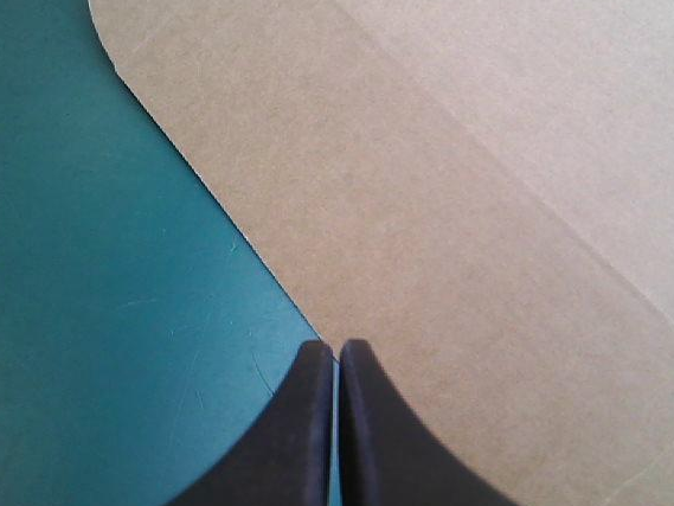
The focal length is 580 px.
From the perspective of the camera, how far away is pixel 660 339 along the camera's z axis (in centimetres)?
23.4

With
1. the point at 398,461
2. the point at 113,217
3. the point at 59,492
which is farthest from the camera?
the point at 113,217

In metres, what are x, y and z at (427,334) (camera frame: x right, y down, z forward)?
(0.036, 0.032, 0.235)

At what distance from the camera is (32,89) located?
287 mm

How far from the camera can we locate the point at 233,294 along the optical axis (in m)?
0.245

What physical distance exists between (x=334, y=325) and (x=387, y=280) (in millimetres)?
29

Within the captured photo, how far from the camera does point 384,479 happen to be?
0.073 meters

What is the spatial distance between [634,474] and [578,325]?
0.181ft

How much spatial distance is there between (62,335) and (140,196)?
0.068 metres

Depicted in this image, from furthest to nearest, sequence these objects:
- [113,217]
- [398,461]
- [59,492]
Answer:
1. [113,217]
2. [59,492]
3. [398,461]

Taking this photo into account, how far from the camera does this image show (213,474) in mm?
74

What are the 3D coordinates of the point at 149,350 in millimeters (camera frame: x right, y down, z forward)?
(-75, 39, 236)

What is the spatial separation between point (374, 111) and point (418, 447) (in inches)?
8.56

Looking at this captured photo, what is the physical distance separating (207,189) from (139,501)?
0.420 ft

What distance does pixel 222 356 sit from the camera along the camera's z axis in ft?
0.770

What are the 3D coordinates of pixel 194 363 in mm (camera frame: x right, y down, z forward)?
(-56, 44, 234)

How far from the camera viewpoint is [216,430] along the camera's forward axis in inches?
8.78

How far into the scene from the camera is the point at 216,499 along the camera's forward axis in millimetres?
68

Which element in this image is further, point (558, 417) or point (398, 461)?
point (558, 417)

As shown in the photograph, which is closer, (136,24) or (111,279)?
(111,279)

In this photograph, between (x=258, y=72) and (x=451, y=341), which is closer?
(x=451, y=341)

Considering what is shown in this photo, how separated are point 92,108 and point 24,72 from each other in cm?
4.4

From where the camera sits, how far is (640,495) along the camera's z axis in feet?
0.697
